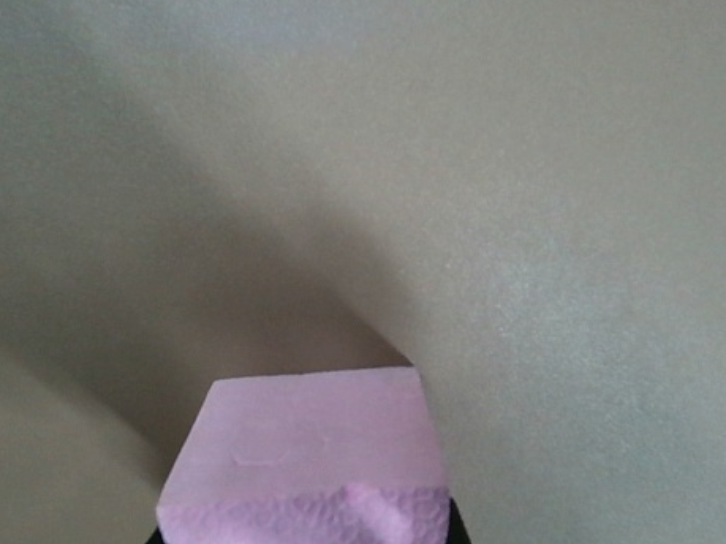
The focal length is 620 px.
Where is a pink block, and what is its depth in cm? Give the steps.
Position in the image: (304, 505)
Edges: (160, 527), (446, 527)
Apparent span = 446 − 160 = 286 px
True span ≈ 5.9 cm
Distance from the camera = focal length × true span / apparent span = 620 × 5.9 / 286 = 12.8 cm
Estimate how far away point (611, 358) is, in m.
0.183
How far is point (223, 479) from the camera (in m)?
0.132
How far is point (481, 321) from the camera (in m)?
0.178
